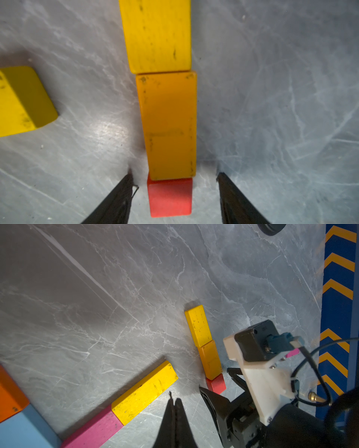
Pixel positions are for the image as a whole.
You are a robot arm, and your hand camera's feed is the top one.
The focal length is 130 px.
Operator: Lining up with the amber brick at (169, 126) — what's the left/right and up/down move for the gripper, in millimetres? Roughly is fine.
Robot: Left by 4 mm / up by 50 mm
